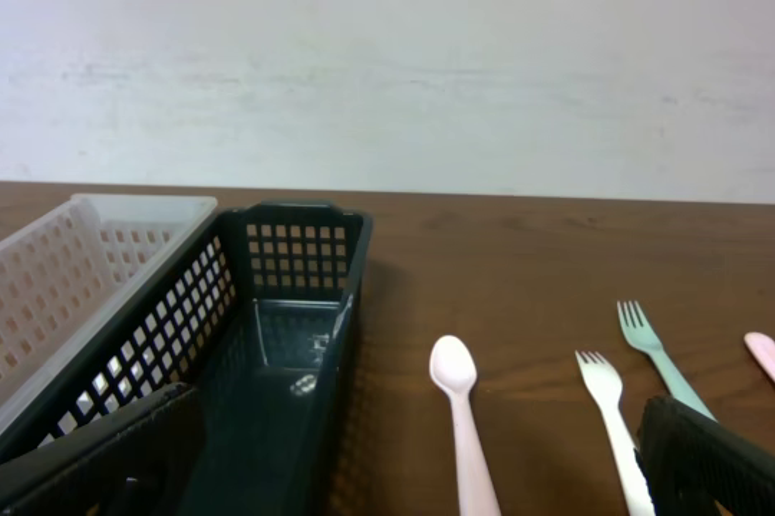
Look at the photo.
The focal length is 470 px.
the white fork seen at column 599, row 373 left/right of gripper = right
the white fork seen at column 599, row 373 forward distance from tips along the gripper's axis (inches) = 8
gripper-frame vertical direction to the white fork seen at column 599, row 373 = down
